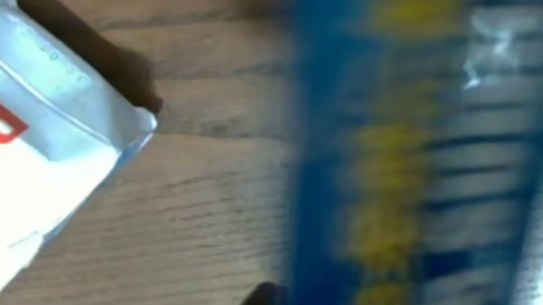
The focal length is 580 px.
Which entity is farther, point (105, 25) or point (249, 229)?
point (249, 229)

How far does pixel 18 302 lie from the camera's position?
7.57 inches

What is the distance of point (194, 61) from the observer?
0.487 feet

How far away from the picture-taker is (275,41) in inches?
5.62

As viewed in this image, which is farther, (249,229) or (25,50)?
(249,229)

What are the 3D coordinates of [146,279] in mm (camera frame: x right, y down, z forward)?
(-36, 37, 181)

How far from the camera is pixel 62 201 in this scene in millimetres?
138

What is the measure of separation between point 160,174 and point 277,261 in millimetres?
42

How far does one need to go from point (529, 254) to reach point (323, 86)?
0.254 ft

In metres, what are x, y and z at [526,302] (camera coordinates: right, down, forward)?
(0.075, 0.045, 0.165)

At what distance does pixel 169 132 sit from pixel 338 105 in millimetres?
47

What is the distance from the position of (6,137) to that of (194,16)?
1.94 inches

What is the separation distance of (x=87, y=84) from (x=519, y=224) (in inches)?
4.58

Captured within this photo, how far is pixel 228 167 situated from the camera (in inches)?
6.33

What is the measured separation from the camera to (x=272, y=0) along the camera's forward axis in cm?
13.8

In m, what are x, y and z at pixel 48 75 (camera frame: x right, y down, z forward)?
(-0.049, -0.018, 0.136)

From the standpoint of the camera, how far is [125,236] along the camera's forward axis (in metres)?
0.175

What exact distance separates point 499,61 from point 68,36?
10.7 cm

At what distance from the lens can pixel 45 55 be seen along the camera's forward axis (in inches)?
5.40

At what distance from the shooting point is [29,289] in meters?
0.189
